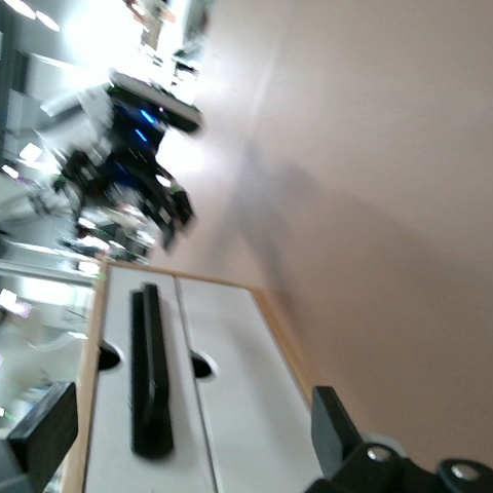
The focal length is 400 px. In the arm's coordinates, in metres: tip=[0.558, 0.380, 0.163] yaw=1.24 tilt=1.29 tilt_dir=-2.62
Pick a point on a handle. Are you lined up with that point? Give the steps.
Handle: pixel (151, 389)
Going straight down, the gripper lands at: (485, 413)
Offset right in the image: about -0.110 m
Offset up in the image: about 0.026 m
Image right, in the arm's axes = (cos(yaw), sin(yaw)) = (cos(1.24), sin(1.24)) = (0.325, 0.946)
Image up, in the arm's axes = (-sin(yaw), cos(yaw)) = (-0.946, 0.325)
Move = offset right * image right + offset up * image up = -0.110 * (0.325, 0.946) + 0.026 * (-0.946, 0.325) = (-0.060, -0.096) m
Goal = tip + move = (0.558, 0.380) + (-0.060, -0.096) = (0.498, 0.284) m
Distance to move = sqrt((-0.060)^2 + (-0.096)^2) = 0.113 m
Lined up (within 0.02 m)? 0.113 >= 0.02, so no
